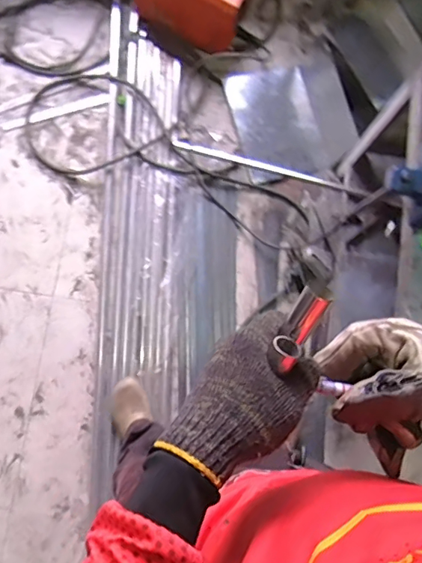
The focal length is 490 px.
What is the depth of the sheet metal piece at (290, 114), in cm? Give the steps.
Edge pixels: (290, 66), (320, 175)
Physical span ≈ 34.4 cm
Apparent span = √((320 - 290)² + (175 - 66)²) = 113 px
Depth = focal length × physical span / apparent span = 490 × 34.4 / 113 = 149.2 cm
